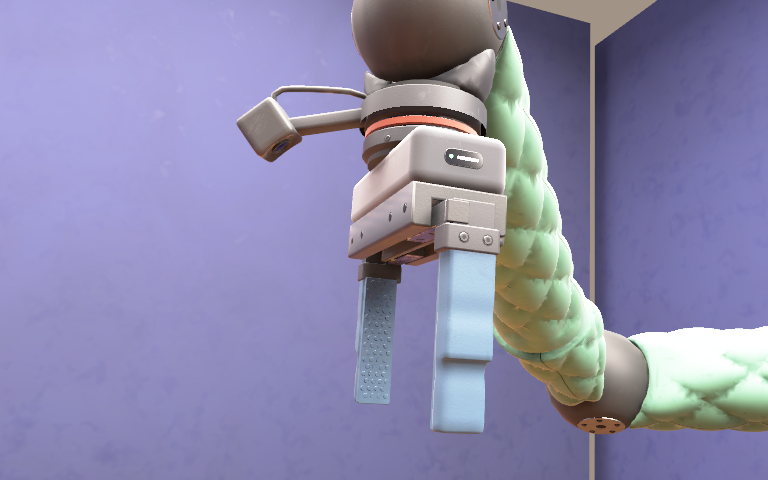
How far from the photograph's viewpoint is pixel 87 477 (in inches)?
57.37

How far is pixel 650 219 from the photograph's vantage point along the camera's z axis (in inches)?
75.91

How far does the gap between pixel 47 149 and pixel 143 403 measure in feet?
2.34

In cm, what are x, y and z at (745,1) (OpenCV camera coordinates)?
(103.2, -68.1, 167.6)

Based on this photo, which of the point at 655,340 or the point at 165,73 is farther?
the point at 165,73

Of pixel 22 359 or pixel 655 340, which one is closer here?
pixel 655 340

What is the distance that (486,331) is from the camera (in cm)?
24.0

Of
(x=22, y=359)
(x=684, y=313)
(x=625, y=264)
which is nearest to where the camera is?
(x=22, y=359)

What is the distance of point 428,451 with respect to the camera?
5.695 feet

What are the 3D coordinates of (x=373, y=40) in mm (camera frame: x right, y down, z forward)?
(-6, -107, 314)

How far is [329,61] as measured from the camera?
1839mm

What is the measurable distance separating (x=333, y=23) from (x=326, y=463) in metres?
1.33

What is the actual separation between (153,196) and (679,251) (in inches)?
61.21

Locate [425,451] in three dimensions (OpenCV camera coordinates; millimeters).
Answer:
(123, 624, 1733)

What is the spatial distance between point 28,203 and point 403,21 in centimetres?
152.8

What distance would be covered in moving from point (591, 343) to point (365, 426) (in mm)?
1232

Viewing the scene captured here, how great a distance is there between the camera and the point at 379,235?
0.30m

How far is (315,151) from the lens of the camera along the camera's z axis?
5.830 feet

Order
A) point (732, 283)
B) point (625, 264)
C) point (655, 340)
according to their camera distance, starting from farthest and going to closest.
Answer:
point (625, 264) → point (732, 283) → point (655, 340)

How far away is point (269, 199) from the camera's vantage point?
171.0 centimetres

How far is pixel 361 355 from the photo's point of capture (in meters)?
0.35

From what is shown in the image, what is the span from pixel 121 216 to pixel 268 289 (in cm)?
43.8

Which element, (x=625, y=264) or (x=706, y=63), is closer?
(x=706, y=63)
